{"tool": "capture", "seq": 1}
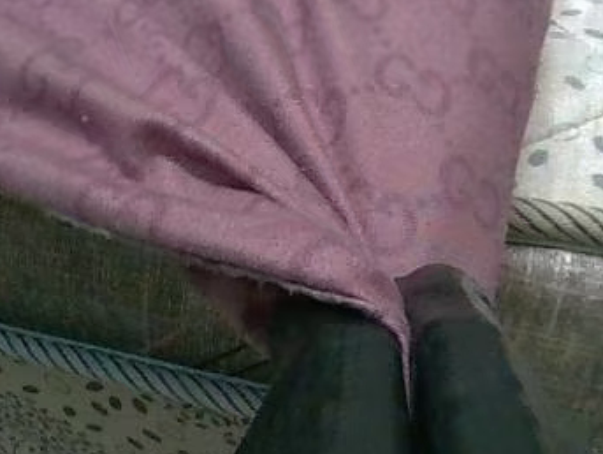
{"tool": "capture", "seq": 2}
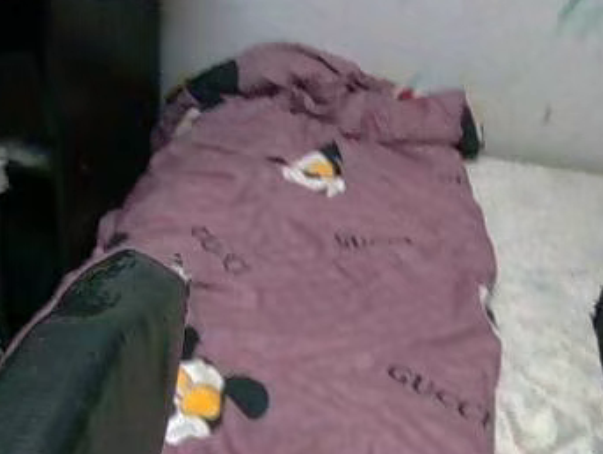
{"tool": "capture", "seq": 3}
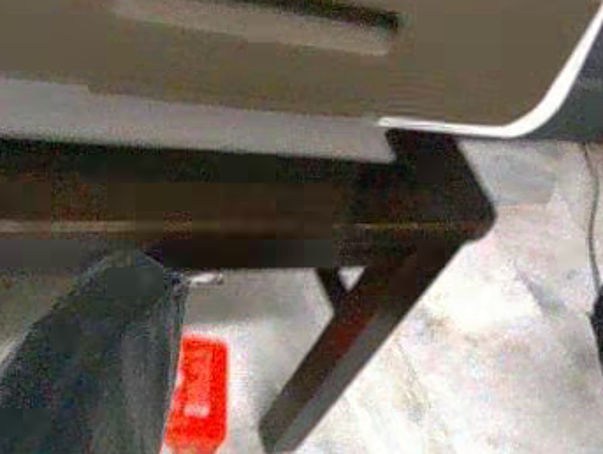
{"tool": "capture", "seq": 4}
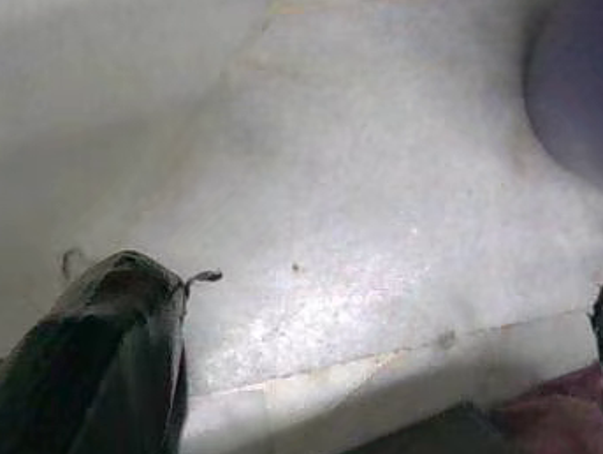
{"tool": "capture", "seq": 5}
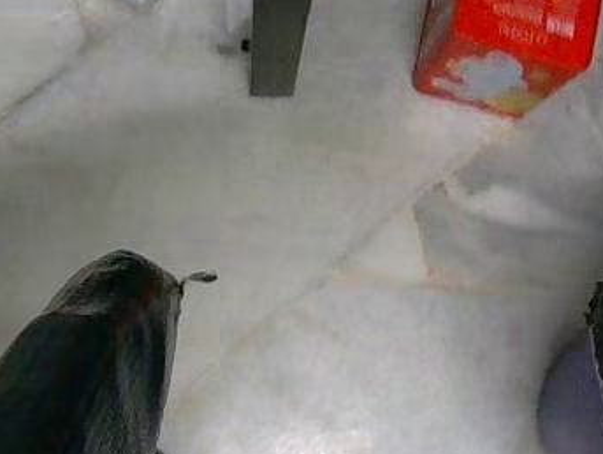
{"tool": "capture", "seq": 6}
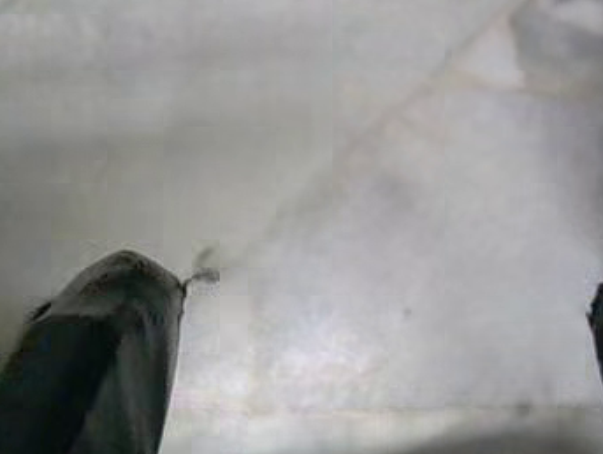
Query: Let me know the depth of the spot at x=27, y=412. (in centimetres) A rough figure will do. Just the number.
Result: 6
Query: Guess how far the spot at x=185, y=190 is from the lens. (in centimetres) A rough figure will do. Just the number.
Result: 61
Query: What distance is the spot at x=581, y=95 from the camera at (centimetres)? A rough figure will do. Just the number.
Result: 68
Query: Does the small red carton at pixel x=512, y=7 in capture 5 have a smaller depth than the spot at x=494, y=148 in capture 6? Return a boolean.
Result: True
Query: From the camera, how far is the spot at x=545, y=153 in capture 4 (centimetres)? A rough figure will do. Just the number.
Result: 61
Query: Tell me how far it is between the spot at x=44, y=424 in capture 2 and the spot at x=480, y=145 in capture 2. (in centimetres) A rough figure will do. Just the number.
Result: 116
